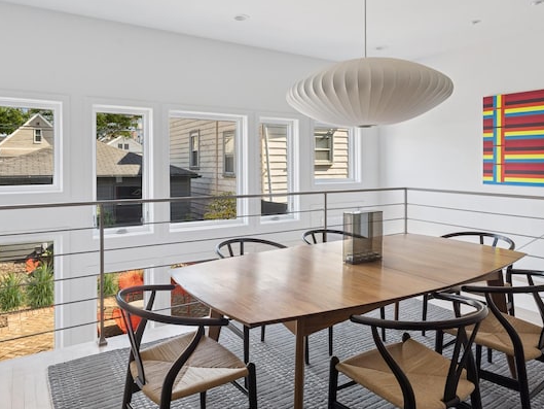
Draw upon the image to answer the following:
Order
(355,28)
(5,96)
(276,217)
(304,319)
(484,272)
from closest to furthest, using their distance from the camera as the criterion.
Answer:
(304,319) < (484,272) < (5,96) < (355,28) < (276,217)

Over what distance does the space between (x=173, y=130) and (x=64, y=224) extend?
141cm

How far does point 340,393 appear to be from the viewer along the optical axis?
7.55 ft

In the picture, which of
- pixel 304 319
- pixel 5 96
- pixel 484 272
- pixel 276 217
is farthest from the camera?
pixel 276 217

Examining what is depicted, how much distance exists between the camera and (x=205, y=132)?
15.7 feet

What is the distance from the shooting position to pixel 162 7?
3.71m

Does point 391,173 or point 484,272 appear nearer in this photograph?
point 484,272

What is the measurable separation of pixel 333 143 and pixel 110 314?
3389 mm

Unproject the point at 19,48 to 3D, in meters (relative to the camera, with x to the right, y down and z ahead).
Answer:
(-2.08, -1.28, 3.62)

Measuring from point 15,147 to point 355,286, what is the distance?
10.8 feet

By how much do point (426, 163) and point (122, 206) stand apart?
3.59 meters

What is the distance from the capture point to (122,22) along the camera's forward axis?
13.2 feet

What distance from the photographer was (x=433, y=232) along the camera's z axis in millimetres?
5430

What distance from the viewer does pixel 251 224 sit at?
16.3ft

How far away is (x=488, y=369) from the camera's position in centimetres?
256

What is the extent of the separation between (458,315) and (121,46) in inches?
142

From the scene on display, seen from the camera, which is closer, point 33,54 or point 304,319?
point 304,319

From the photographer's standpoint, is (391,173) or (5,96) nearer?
(5,96)

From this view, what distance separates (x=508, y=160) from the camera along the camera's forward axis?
4.66 m

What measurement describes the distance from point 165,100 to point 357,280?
3.06 m

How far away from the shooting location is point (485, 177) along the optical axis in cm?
484

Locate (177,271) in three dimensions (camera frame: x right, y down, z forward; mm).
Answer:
(-458, 323, 2135)

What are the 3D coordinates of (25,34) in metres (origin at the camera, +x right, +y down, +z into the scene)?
(-2.04, -1.40, 3.64)
